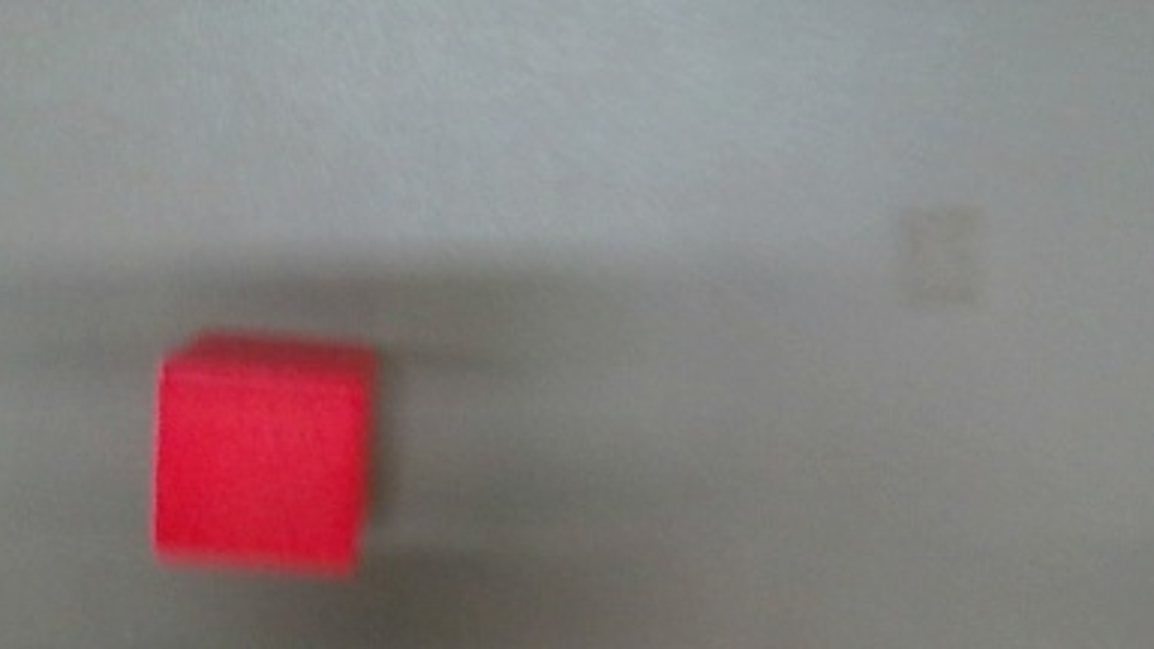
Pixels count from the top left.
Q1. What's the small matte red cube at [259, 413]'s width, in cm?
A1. about 5.1 cm

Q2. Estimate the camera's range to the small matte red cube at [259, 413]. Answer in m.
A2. about 0.280 m

